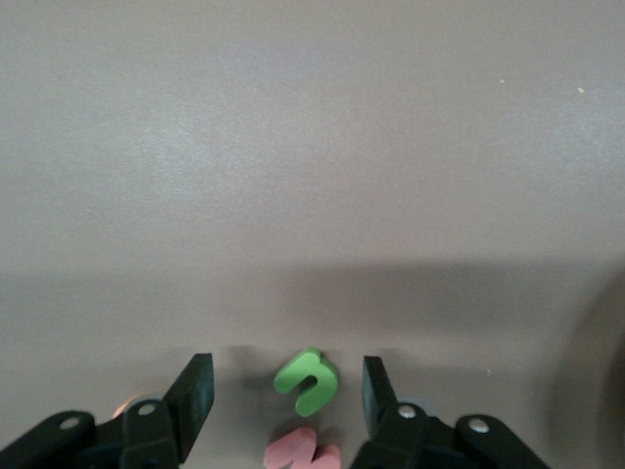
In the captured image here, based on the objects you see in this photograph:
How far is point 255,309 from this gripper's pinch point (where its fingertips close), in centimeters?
3.3

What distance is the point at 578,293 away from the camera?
6.58 inches

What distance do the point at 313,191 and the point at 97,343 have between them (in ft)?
0.414

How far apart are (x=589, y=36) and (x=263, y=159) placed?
0.500 feet

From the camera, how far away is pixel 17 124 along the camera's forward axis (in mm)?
178

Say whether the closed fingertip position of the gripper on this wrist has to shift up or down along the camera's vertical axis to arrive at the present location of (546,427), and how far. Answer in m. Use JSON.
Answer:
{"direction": "down", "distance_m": 0.027}

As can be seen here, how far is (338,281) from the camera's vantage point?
0.173 m

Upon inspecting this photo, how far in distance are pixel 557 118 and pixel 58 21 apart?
0.232 metres

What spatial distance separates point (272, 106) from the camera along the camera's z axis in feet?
0.561

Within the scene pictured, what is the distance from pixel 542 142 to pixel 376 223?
8.1cm

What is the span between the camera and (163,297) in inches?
6.96

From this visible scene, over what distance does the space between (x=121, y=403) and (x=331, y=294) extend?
114 millimetres

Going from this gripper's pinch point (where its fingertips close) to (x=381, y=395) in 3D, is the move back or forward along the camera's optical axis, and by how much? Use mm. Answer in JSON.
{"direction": "back", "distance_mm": 41}

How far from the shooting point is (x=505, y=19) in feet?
0.540

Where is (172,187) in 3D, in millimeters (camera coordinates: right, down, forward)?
(-66, -23, 175)

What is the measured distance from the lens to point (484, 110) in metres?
0.166

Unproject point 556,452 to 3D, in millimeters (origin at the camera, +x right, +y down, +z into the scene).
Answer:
(109, 98, 170)

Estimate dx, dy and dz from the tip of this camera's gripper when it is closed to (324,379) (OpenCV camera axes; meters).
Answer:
(0.015, 0.004, 0.002)

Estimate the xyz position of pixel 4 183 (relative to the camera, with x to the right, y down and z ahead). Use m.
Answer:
(-0.149, -0.025, 0.179)

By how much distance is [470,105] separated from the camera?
0.167 metres

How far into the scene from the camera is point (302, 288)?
173mm

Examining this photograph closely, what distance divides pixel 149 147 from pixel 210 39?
57mm
